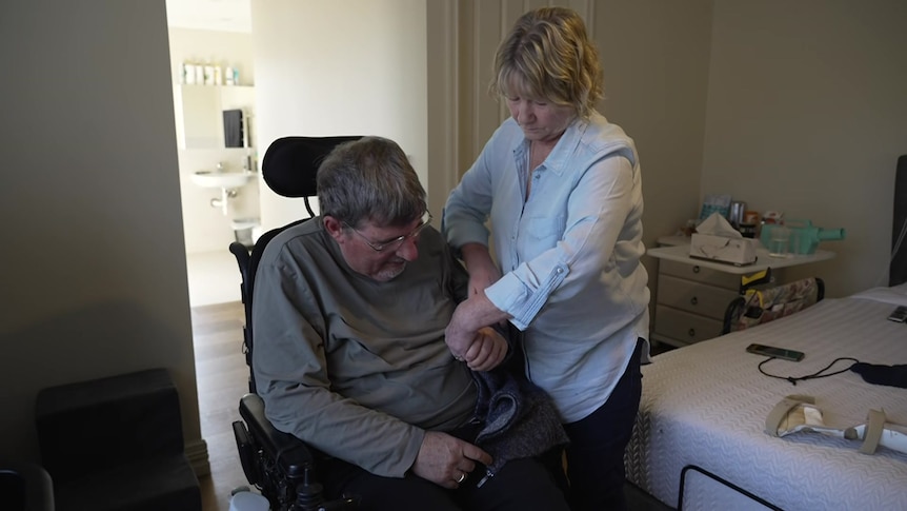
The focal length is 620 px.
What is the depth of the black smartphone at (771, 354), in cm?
191.4
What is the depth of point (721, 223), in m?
2.846
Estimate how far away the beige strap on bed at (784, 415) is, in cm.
143.4
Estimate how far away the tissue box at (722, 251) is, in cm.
268.4
